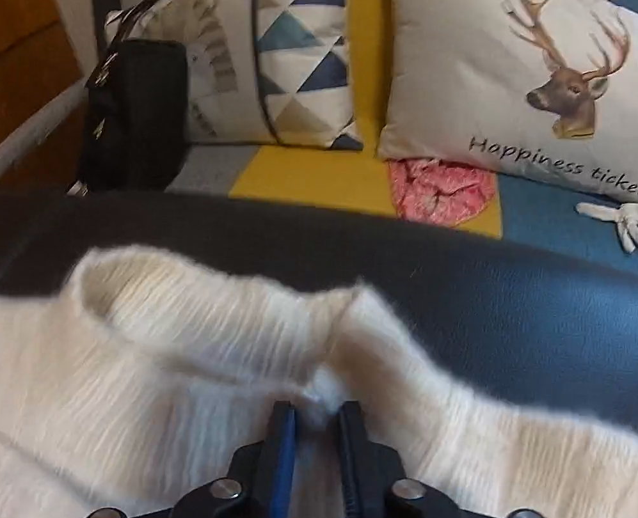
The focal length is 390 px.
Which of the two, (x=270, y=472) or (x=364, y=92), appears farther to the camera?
(x=364, y=92)

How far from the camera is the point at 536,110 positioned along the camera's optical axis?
0.429 m

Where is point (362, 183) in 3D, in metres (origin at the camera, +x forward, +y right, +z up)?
(0.546, 0.061, 0.106)

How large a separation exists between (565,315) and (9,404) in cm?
25.3

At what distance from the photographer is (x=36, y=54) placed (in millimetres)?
922

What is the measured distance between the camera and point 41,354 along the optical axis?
14.2 cm

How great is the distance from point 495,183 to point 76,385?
0.539 m

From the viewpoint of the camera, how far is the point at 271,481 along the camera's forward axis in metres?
0.071

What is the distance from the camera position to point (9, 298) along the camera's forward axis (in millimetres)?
204

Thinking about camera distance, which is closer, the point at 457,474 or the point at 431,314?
the point at 457,474

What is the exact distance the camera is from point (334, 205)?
1.712ft

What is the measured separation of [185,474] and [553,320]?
0.158 metres

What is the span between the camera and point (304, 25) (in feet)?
1.618

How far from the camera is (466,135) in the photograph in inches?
19.32

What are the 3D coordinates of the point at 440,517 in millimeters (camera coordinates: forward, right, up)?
(58, 23, -47)

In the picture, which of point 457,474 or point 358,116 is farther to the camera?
point 358,116

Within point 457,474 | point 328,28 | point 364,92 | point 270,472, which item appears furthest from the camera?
point 364,92

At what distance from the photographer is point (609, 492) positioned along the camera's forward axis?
80mm

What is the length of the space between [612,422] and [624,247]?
1.392 ft

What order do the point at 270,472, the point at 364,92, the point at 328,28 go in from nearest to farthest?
1. the point at 270,472
2. the point at 328,28
3. the point at 364,92

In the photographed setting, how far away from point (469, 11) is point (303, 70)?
0.251 metres

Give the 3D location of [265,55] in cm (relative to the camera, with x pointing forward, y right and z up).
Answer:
(52.2, -7.8, 30.3)

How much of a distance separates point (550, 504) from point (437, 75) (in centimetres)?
51.1
